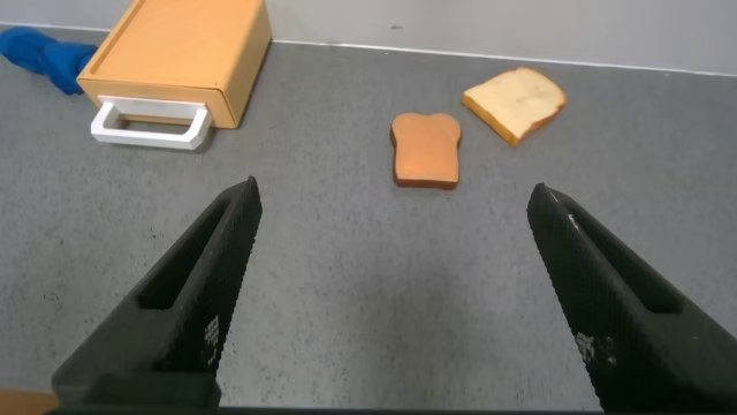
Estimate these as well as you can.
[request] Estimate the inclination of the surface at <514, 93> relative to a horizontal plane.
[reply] 0 degrees
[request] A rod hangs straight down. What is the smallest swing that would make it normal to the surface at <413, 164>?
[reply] 2 degrees
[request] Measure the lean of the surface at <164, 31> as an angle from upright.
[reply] 90 degrees
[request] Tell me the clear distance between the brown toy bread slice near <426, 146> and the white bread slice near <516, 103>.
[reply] 1.8 inches
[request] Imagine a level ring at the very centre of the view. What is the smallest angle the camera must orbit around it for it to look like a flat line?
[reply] 59 degrees
